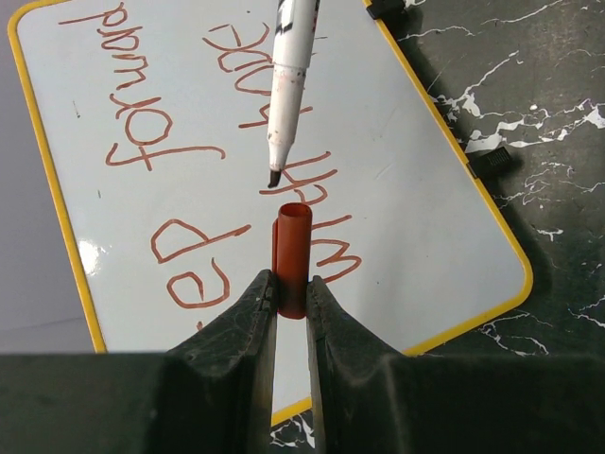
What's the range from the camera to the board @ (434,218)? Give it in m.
Approximately 0.283 m.
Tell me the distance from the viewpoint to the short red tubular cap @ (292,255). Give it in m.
Approximately 0.131 m.
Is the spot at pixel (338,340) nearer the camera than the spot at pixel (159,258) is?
Yep.
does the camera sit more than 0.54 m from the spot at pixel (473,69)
Nope.
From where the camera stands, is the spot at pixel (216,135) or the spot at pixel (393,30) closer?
The spot at pixel (216,135).
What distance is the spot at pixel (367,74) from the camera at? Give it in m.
Approximately 0.319 m.
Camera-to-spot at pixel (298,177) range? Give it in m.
Approximately 0.284 m.
